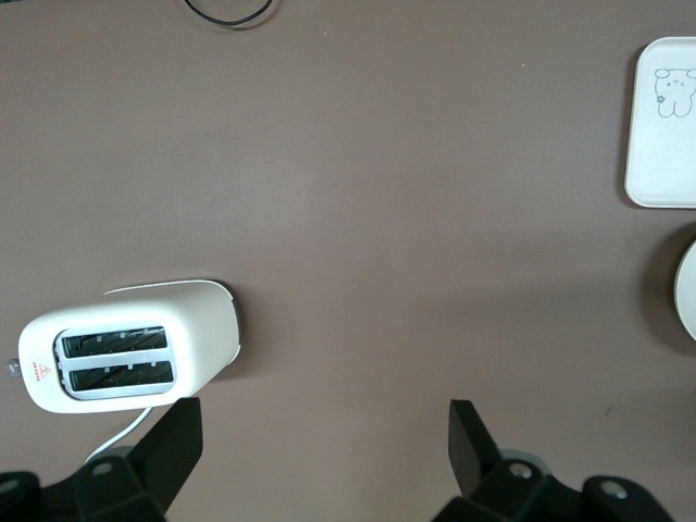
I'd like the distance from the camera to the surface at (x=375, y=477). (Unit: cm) Depth: 65.5 cm.
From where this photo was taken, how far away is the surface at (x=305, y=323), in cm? Roughly 63.3 cm from the viewpoint.
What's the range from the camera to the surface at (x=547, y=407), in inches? Depth: 24.6 in.
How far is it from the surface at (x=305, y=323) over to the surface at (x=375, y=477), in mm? It comes to 268 mm.
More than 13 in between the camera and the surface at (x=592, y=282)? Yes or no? yes
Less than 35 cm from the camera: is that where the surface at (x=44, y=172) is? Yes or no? no
